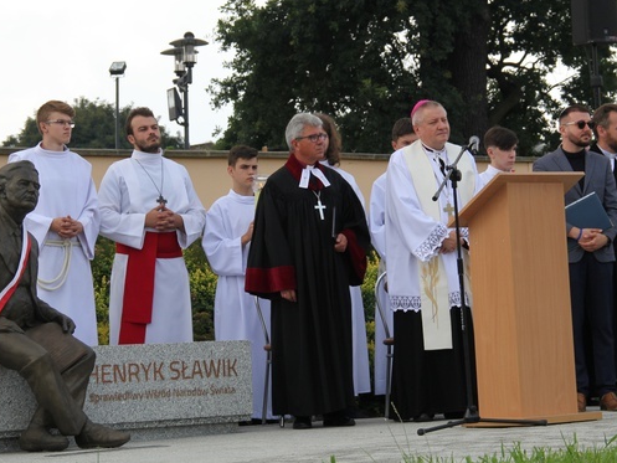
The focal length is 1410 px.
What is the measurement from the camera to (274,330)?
10261 millimetres

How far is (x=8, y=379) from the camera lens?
877 centimetres

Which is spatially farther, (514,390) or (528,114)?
(528,114)

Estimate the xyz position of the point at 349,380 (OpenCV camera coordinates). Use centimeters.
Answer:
(30, 108, 1026)

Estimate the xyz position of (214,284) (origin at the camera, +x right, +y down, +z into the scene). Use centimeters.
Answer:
(-95, 54, 1426)

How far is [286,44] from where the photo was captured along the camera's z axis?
29196 millimetres

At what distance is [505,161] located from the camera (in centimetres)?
1105

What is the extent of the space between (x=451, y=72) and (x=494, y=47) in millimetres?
3334

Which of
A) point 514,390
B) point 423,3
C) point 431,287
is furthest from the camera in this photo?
point 423,3

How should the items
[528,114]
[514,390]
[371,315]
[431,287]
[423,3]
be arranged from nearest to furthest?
[514,390] → [431,287] → [371,315] → [423,3] → [528,114]

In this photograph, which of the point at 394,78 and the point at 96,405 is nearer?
the point at 96,405

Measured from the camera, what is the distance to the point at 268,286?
10.2 metres

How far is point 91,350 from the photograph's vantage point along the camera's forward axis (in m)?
8.74

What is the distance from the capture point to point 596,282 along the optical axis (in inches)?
410

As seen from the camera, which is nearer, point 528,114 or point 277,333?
point 277,333

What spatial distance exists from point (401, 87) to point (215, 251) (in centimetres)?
1603

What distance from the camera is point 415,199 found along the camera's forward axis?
10038mm

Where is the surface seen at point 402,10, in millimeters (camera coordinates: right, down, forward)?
(1783, -4180, 26566)

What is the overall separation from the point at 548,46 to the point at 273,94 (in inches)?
240

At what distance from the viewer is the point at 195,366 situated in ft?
31.7

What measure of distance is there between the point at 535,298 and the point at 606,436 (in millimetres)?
1371

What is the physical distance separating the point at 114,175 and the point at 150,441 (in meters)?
2.55

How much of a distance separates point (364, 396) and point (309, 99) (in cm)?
1798
